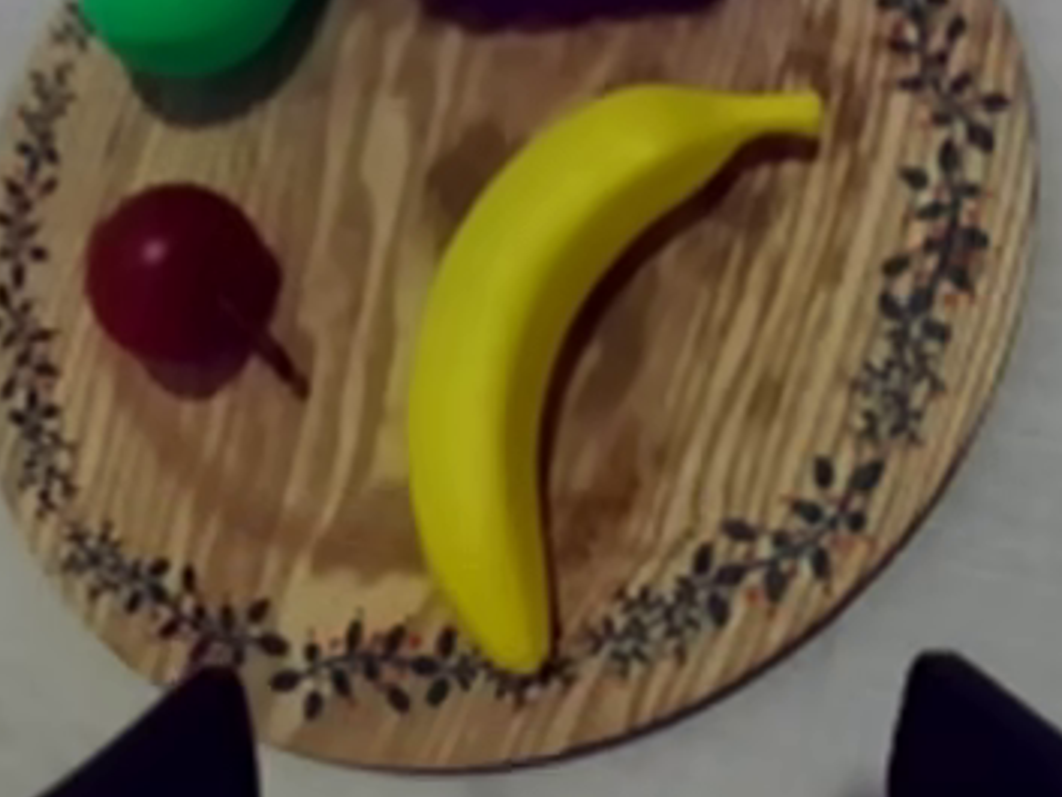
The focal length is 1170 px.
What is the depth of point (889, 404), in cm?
27.2
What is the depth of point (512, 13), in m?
0.32
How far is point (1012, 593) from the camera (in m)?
0.27
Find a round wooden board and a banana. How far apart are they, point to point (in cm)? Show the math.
Round wooden board: at (795, 344), depth ≈ 28.4 cm
Banana: at (633, 151), depth ≈ 27.7 cm
Difference in the image plane ≈ 6.2 cm
Depth difference = 28.4 − 27.7 = 0.7 cm
Straight-line distance = √(difference in the image plane² + depth difference²) = √(6.2² + 0.7²) = 6.2 cm
